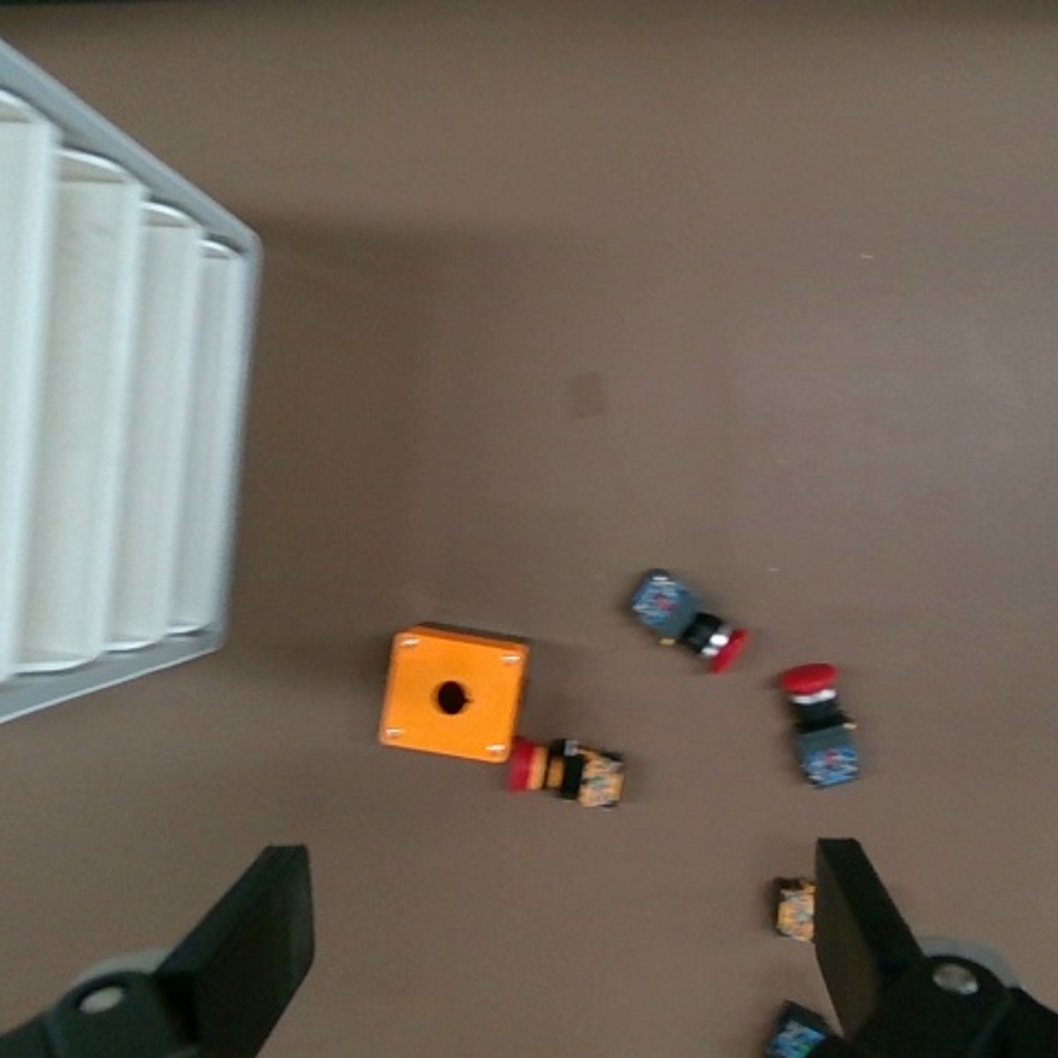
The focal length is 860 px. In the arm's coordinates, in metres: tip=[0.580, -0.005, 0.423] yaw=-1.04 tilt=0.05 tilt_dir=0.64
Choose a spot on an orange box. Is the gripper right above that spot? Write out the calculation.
Orange box: pixel (455, 684)
Spot straight below the gripper: (612, 604)
Error right in the picture ~ -0.098 m
Error up in the picture ~ -0.042 m
Picture right, in the arm's axes = (cos(yaw), sin(yaw)) = (cos(-1.04), sin(-1.04)) = (0.506, -0.862)
Picture up, in the arm's axes = (-sin(yaw), cos(yaw)) = (0.862, 0.506)
Move = error right * picture right + error up * picture up = -0.098 * (0.506, -0.862) + (-0.042) * (0.862, 0.506) = (-0.086, 0.063) m
Target = tip + move = (0.580, -0.005) + (-0.086, 0.063) = (0.494, 0.058) m
Length of the move = sqrt((-0.086)**2 + 0.063**2) = 0.107 m
Lined up (within 0.02 m)? 0.107 >= 0.02, so no
